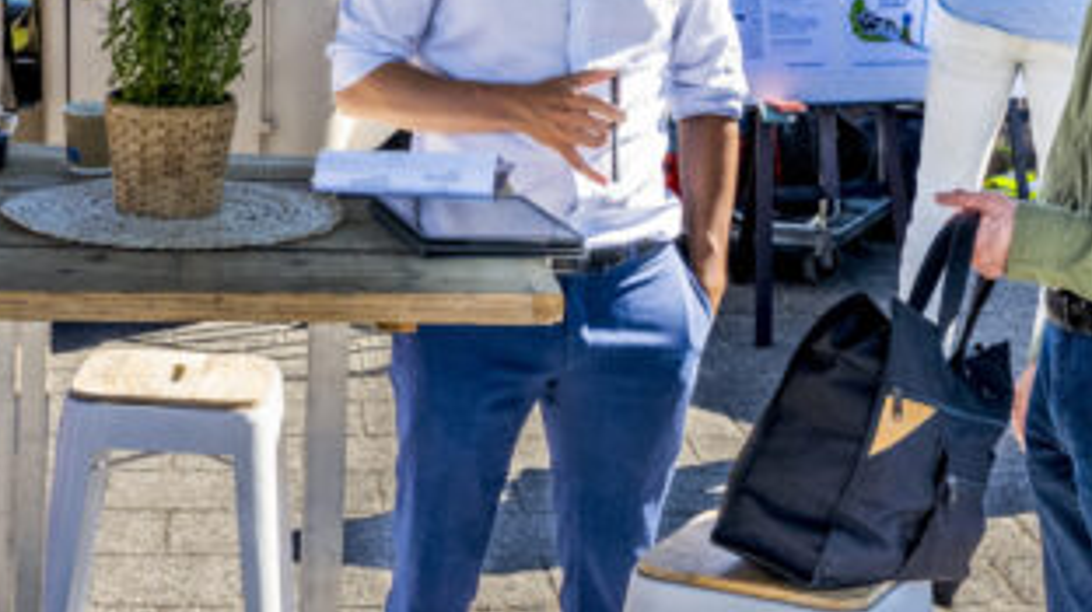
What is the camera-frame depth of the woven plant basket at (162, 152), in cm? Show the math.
Edge pixels: (108, 157), (230, 157)
True size across the line of sight ~ 17.5 cm
Size in the image = 230 - 108 = 122 px
Focal length ~ 2090 px
Distance from the camera = focal length * true size / size in the image = 2090 * 17.5 / 122 = 299.8 cm
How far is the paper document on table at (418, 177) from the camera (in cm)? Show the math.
Edge pixels: (312, 173), (501, 173)
True size across the line of sight ~ 27.6 cm
Size in the image = 501 - 312 = 189 px
Distance from the camera = focal length * true size / size in the image = 2090 * 27.6 / 189 = 305.2 cm
